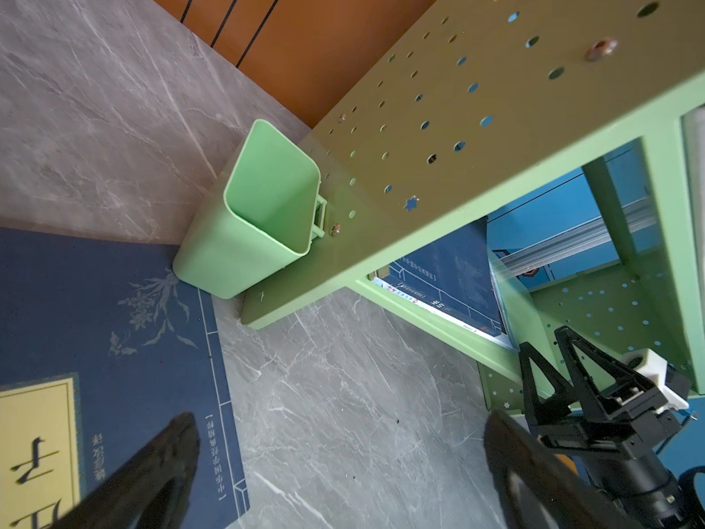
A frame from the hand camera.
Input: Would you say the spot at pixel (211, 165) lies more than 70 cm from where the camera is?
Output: Nope.
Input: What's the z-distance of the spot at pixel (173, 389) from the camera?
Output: Relative to the camera, the spot at pixel (173, 389) sits at a depth of 19.5 cm.
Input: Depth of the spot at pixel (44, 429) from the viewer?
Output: From where the picture was taken, the spot at pixel (44, 429) is about 14.3 cm away.
